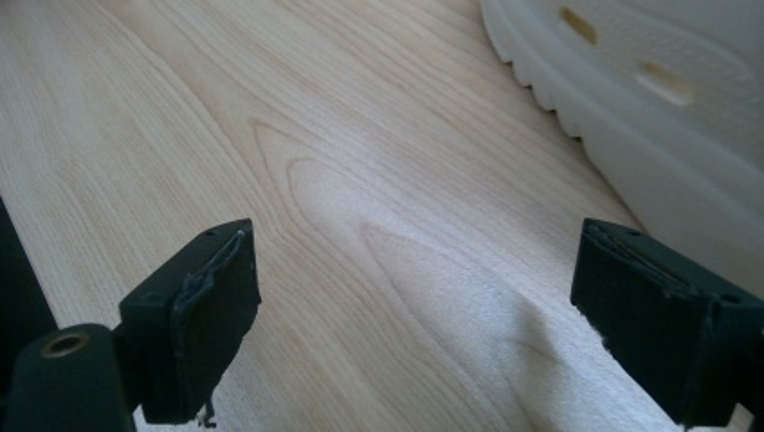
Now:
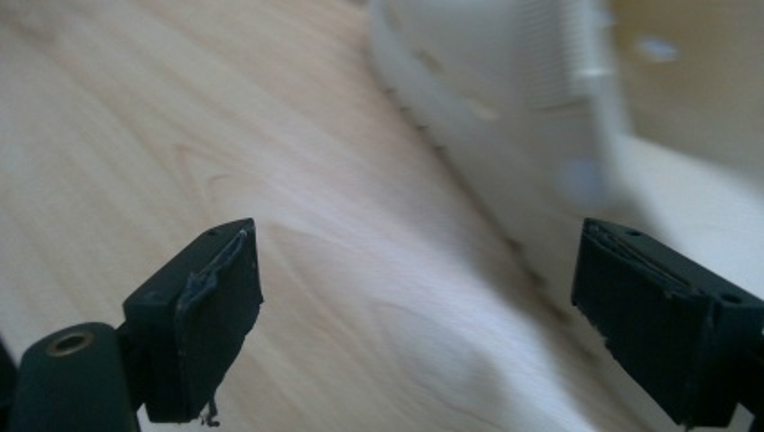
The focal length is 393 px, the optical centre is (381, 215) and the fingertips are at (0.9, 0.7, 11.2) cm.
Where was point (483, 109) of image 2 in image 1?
[670, 91]
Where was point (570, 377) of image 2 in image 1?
out of view
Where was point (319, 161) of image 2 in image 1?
[420, 147]
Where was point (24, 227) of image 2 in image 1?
[88, 205]
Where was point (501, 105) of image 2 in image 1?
[708, 85]
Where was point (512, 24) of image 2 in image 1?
out of view
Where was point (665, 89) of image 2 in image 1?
out of view
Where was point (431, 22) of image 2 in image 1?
out of view
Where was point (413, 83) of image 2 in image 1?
[546, 56]
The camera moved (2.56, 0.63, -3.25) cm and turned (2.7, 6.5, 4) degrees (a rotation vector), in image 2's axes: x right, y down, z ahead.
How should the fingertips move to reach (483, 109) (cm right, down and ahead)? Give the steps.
In image 1: (670, 91)
Lens distortion: small
Corrected for the turn = (670, 91) rotated by (-2.7, -6.5, -4) degrees = (595, 102)
Parallax in x = 595 - 483 = 112 px
Pixels from centre = 595 - 381 = 214 px
Depth = (focal length * move right - pixels from centre * move ahead) / parallax = (393 * 2.56 - 214 * (-3.25)) / 112 = (1006.08 - (-695.5)) / 112 = 1701.58 / 112 = 15.2 cm
Right of the camera = (x - centre x) * depth / focal length = (483 - 381) * 15.2 / 393 = 3.9 cm
Down from the camera = (y - centre y) * depth / focal length = (109 - 215) * 15.2 / 393 = -4.1 cm
From the fingertips = (right, down, depth) - fingertips = (3.9, -4.1, 15.2) - (0.9, 0.7, 11.2) = (3.0, -4.8, 4.0) cm
Would the fingertips close on that exact spot? no
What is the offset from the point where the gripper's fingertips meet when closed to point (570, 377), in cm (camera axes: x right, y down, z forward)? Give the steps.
In image 1: out of view, so can't triangulate
Depth ~ 13.7 cm
Right of the camera = (x - centre x) * depth / focal length = (570 - 381) * 13.7 / 393 = 6.6 cm
Down from the camera = (y - centre y) * depth / focal length = (377 - 215) * 13.7 / 393 = 5.6 cm
From the fingertips = (right, down, depth) - fingertips = (6.6, 5.6, 13.7) - (0.9, 0.7, 11.2) = (5.7, 4.9, 2.5) cm
Would the fingertips close on that exact spot? no
